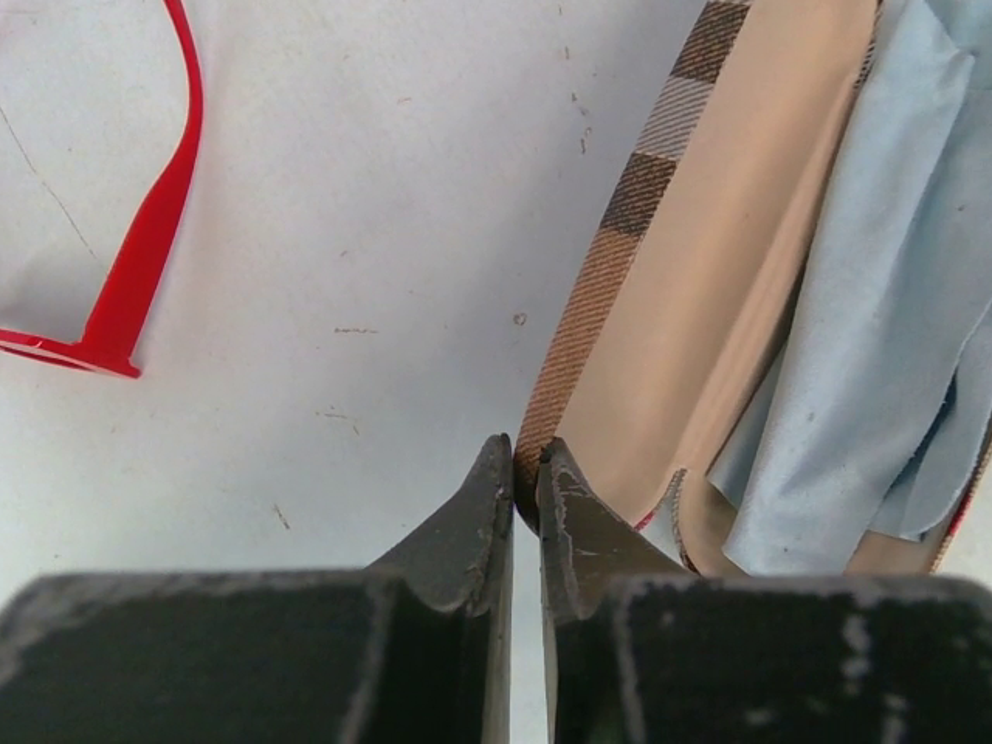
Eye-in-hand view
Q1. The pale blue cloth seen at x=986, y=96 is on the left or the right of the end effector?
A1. Right.

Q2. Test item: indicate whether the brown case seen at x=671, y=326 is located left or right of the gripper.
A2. Right.

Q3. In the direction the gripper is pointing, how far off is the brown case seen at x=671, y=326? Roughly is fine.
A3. ~3 cm.

